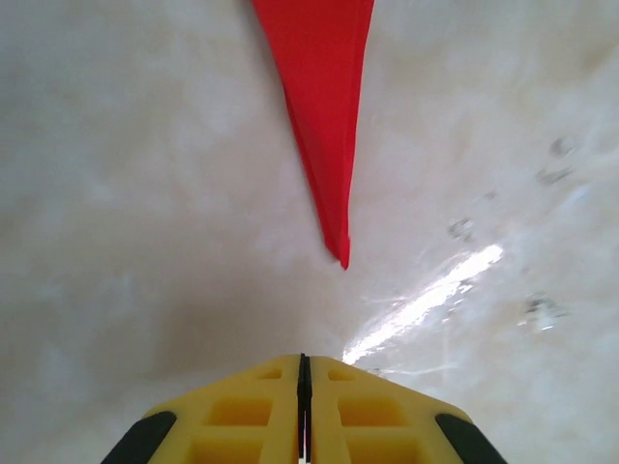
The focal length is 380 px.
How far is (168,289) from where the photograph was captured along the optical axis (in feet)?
0.38

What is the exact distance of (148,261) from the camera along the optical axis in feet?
0.37

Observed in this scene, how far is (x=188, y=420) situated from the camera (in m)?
0.06

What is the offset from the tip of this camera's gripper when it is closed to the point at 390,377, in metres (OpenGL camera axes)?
(0.028, -0.012, -0.030)

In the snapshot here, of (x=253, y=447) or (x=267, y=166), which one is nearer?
(x=253, y=447)

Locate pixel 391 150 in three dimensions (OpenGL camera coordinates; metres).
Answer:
(0.028, 0.027, -0.121)

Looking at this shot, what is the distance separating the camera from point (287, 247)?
11.8 centimetres

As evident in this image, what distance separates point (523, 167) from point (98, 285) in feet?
0.46

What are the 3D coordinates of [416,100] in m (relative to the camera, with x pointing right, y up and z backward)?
(0.036, 0.043, -0.121)

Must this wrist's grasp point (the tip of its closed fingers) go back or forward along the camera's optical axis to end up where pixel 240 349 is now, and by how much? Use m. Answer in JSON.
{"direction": "forward", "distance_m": 0.024}

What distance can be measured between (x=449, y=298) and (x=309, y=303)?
0.153ft

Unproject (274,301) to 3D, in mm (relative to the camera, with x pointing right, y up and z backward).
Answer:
(-9, -20, -118)

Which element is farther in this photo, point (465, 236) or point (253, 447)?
point (465, 236)

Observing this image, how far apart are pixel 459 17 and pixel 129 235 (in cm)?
12.5

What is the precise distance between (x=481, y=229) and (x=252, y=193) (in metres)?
0.08

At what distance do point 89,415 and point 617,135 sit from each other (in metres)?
0.20

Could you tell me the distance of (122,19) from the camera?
0.11m

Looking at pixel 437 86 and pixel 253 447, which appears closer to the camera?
pixel 253 447

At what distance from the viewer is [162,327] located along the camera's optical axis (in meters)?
0.12

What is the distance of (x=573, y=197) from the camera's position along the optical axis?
0.423 feet

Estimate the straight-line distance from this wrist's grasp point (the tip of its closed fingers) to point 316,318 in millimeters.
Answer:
28

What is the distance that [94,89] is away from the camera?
0.11 meters

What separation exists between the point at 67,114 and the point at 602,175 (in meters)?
0.17

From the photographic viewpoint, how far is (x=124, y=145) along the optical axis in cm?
11.1

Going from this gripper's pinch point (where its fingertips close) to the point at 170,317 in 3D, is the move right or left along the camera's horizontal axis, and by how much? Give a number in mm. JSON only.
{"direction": "left", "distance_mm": 41}
